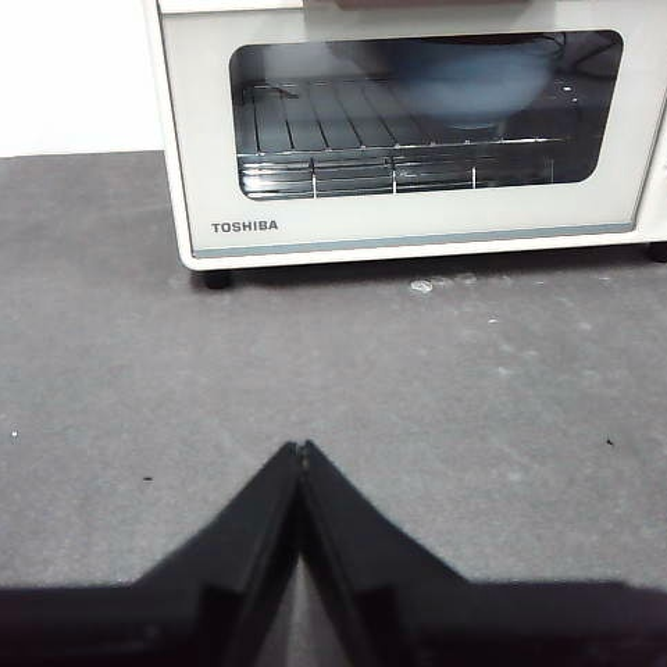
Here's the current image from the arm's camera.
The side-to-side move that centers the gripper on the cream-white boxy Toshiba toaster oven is 1 in to the right.
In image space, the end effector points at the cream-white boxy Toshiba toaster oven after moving up.
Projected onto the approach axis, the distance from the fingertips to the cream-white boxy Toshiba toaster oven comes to 11 in.
